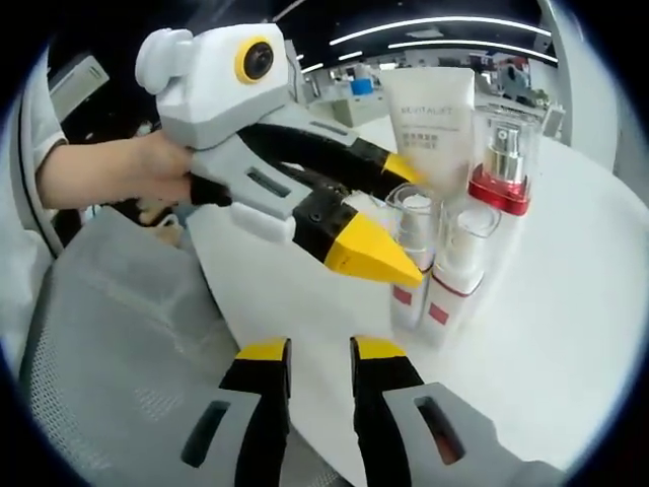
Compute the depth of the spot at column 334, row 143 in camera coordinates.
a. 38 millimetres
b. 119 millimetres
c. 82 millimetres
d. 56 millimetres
b

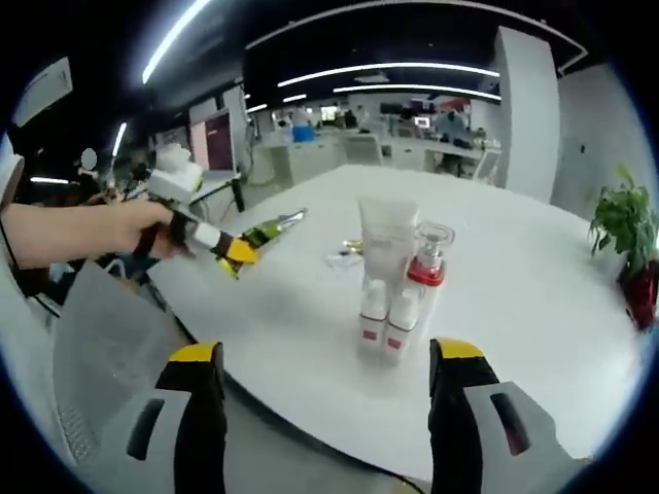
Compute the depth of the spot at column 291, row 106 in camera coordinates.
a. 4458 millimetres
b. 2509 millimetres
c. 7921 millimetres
a

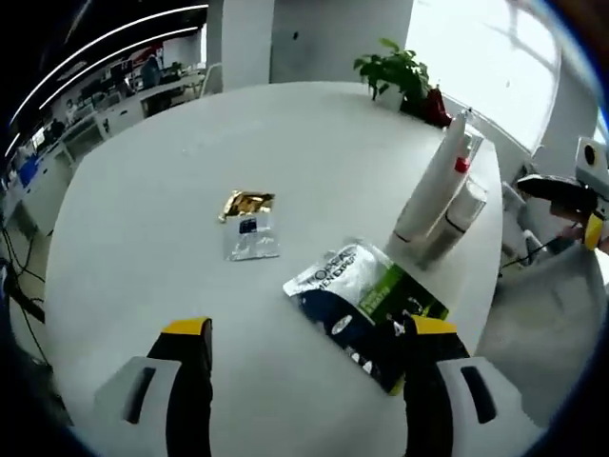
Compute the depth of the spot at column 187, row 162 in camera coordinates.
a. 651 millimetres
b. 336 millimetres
b

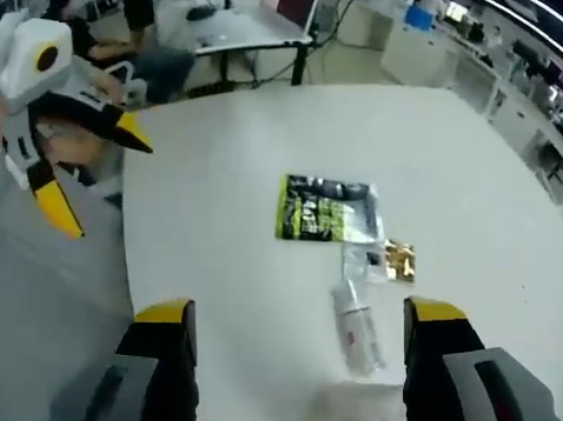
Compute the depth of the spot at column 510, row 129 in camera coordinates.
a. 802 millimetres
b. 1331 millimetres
b

